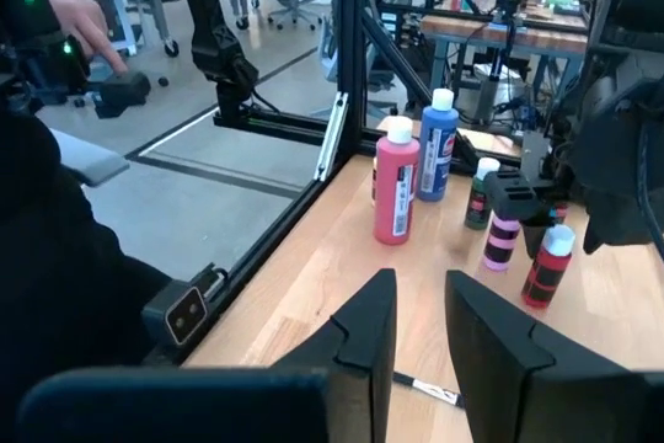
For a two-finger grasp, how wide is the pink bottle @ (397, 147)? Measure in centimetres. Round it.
5 cm
